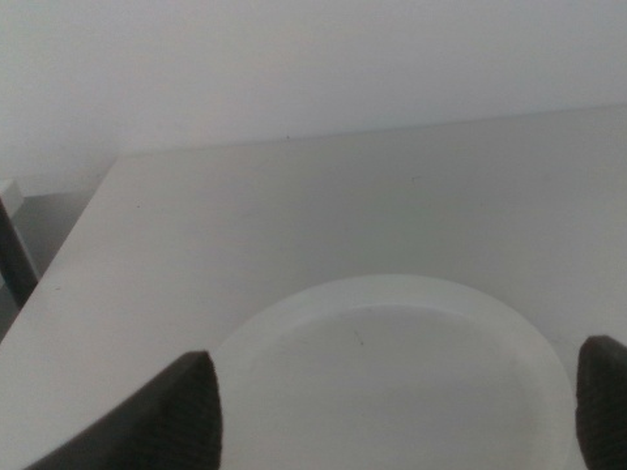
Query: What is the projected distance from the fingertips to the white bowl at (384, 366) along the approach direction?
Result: 6.9 in
